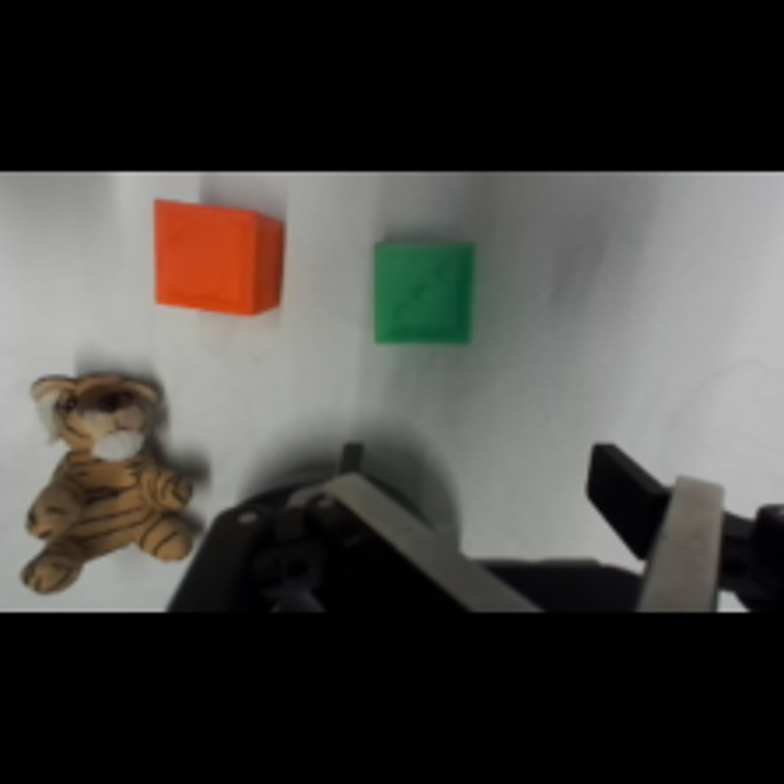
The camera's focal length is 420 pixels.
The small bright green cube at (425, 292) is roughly 0.05 m across.
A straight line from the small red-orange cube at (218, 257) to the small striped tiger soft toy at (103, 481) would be 0.16 m long.
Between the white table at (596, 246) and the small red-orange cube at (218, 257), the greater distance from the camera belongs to the white table.
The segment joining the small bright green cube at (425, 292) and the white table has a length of 0.12 m.
